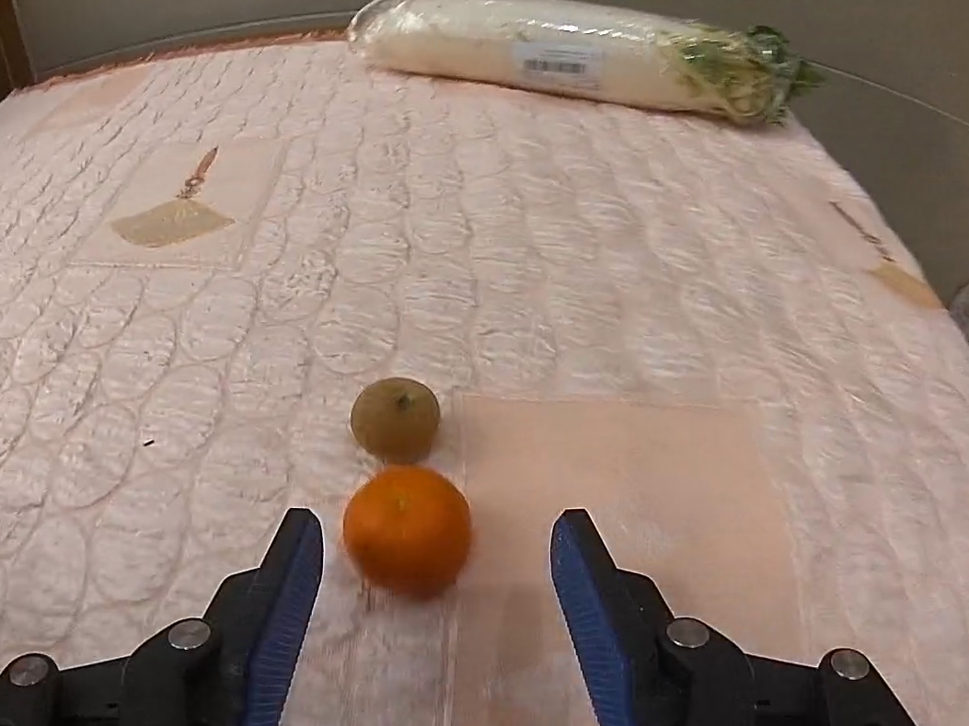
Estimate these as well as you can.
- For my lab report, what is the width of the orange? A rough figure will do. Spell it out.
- Three centimetres.
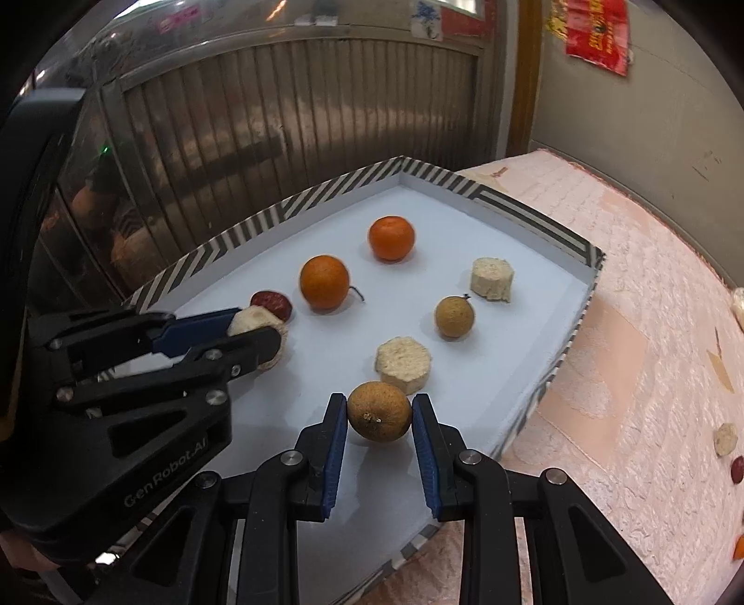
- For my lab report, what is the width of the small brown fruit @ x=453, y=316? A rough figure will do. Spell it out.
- Two centimetres.
